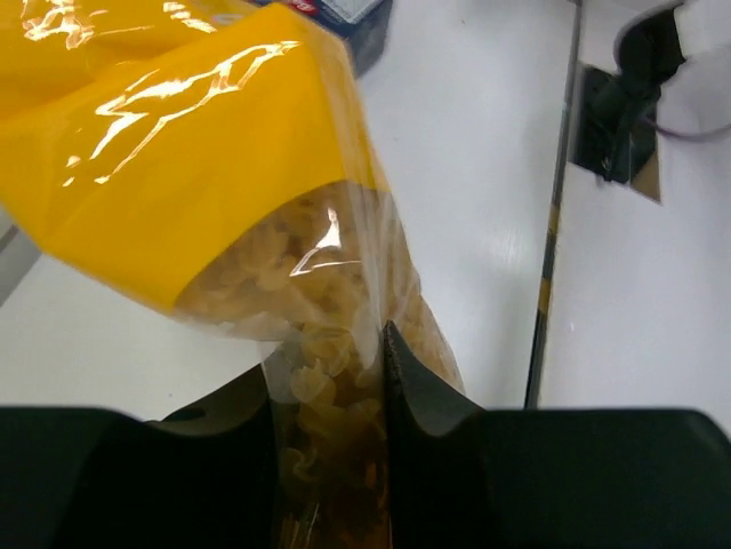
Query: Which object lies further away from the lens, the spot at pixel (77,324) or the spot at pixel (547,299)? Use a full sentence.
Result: Between the spot at pixel (77,324) and the spot at pixel (547,299), the one lying at greater depth is the spot at pixel (547,299).
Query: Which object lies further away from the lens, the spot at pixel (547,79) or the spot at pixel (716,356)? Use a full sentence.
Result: Between the spot at pixel (547,79) and the spot at pixel (716,356), the one lying at greater depth is the spot at pixel (547,79).
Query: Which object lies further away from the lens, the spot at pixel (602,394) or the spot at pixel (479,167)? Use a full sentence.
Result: Between the spot at pixel (602,394) and the spot at pixel (479,167), the one lying at greater depth is the spot at pixel (479,167).
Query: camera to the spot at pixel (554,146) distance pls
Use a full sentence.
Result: The spot at pixel (554,146) has a depth from the camera of 565 mm.
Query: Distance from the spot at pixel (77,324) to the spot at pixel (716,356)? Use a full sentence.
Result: From the spot at pixel (716,356) to the spot at pixel (77,324) it is 620 mm.
